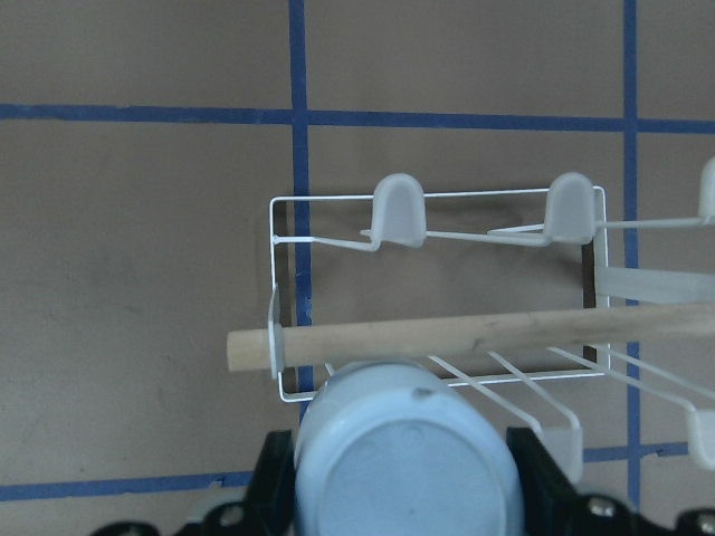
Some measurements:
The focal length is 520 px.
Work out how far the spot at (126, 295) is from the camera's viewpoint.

0.331 m or so.

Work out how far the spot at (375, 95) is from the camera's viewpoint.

0.345 m or so.

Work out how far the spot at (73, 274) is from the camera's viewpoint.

0.326 m or so.

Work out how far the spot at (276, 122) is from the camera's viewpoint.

0.338 m or so.

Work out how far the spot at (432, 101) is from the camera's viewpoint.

0.350 m or so.

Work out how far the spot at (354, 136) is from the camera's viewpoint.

0.345 m or so.

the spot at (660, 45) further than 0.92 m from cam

No

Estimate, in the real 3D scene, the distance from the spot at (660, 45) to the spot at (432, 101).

About 0.174 m apart.

